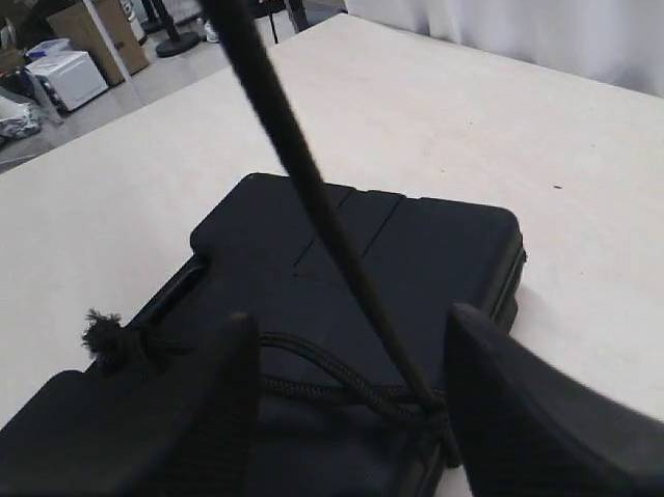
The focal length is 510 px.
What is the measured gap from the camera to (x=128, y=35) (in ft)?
7.216

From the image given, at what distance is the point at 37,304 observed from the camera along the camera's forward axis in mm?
447

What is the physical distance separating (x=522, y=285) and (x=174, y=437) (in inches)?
11.82

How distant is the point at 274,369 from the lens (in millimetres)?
257

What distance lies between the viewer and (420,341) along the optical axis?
0.245 m

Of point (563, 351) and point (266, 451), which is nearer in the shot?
point (266, 451)

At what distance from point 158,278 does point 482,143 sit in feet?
1.002

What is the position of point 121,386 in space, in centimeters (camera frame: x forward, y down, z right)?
(27.6, 7.3, -11.1)

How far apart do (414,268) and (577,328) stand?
10.4 centimetres

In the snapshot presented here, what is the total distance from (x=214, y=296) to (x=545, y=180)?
0.266 m

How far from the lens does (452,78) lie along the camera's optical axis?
0.563 m

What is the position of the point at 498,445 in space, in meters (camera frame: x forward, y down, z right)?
(0.087, 0.033, 0.028)

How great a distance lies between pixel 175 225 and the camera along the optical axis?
0.484m

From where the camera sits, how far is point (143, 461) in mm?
60

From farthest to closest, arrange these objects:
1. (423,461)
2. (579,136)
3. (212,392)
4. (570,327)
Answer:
(579,136) > (570,327) > (423,461) > (212,392)

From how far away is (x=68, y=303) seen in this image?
43.8cm

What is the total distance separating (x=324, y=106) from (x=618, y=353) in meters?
0.412

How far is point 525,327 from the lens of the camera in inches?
12.08

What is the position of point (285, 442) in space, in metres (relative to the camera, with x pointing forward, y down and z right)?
(0.229, 0.085, -0.020)

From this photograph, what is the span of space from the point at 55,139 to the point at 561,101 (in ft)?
5.827

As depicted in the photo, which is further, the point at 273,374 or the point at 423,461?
the point at 273,374

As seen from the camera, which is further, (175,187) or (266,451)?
(175,187)

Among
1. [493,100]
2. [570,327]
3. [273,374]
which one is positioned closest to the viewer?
[273,374]
